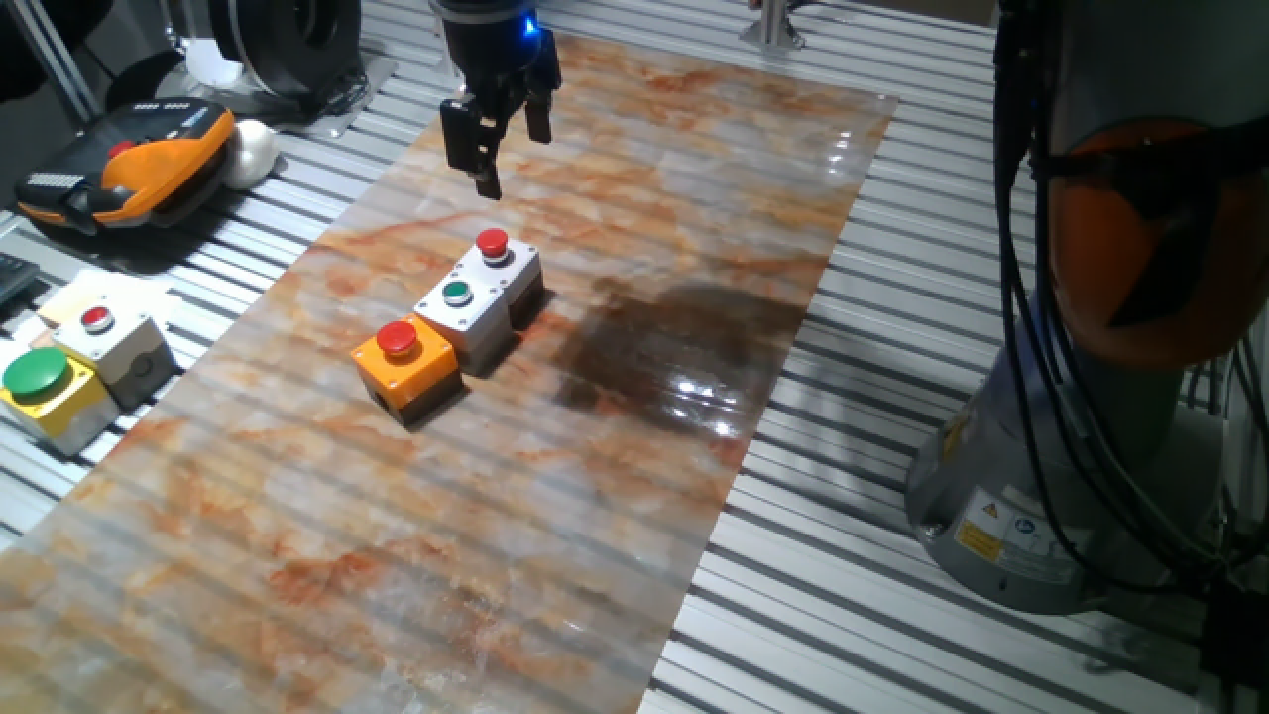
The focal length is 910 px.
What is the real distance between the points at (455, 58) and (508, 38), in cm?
5.3
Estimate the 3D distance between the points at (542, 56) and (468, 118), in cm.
12.6
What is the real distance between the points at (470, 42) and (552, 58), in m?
0.118
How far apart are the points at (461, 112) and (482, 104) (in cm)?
2.7
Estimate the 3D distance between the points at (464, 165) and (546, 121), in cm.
11.9
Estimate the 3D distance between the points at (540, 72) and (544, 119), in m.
0.043
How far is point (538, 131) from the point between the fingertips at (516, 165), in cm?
4.3
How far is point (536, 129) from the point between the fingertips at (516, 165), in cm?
4.4
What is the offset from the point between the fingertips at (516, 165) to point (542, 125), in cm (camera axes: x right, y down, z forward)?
2.2, -3.9, 1.0
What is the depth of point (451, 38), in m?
0.714
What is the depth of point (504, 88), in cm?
75.0
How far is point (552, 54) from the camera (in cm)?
80.3
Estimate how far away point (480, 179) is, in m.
0.780
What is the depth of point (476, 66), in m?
0.717
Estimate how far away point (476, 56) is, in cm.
71.1
